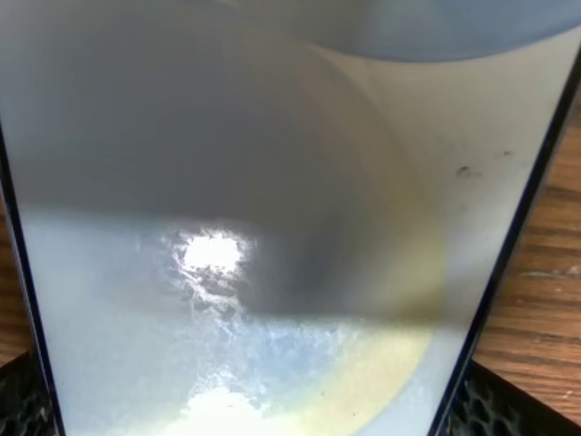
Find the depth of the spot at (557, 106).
About 0.065 m.

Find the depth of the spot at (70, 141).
About 0.062 m.

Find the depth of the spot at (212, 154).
About 0.064 m.

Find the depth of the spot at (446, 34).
About 0.059 m.

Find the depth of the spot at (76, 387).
About 0.084 m.

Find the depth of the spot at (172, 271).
About 0.073 m.

